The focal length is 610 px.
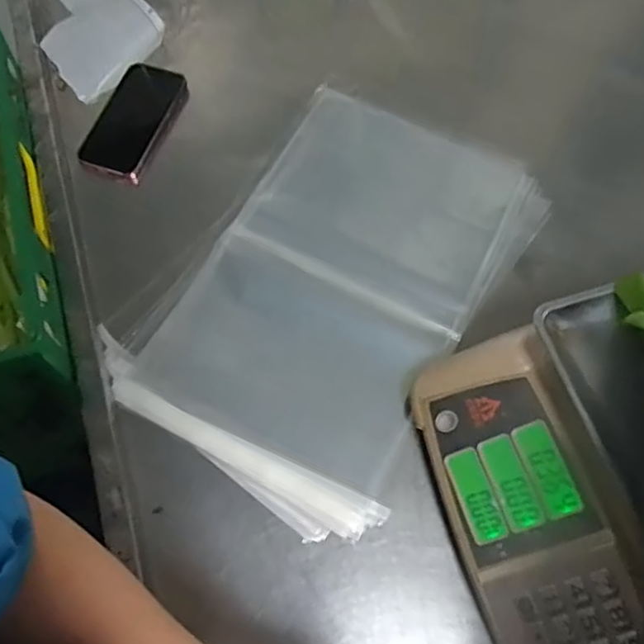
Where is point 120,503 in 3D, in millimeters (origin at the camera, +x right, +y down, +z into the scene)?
(-162, 145, 492)

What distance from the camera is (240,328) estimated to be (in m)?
0.594

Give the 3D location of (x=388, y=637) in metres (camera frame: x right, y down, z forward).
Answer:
(0.053, 0.251, 0.491)

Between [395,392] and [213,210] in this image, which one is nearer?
[395,392]

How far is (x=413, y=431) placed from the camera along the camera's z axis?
555 mm

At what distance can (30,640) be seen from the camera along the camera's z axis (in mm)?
298

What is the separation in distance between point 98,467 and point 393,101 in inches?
20.55

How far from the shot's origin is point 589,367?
47.3 centimetres

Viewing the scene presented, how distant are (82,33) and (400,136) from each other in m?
0.417

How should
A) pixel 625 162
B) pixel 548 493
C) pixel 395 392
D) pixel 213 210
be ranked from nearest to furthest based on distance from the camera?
pixel 548 493 → pixel 395 392 → pixel 213 210 → pixel 625 162

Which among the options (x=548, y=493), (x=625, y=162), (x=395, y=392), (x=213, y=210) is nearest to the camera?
(x=548, y=493)

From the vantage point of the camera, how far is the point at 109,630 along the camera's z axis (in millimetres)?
327

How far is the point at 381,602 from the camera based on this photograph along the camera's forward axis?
1.648 ft

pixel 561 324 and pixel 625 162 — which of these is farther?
pixel 625 162

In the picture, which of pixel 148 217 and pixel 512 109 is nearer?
pixel 148 217

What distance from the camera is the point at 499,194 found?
2.315 ft

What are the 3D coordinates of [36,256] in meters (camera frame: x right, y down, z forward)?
(-0.268, -0.062, 0.575)

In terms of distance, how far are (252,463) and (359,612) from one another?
150mm

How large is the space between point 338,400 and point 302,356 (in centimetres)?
5.5

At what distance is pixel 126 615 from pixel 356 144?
1.778 ft

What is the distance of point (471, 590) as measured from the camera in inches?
19.69

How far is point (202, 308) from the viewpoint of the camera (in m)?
0.601

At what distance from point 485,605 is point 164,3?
79.8cm
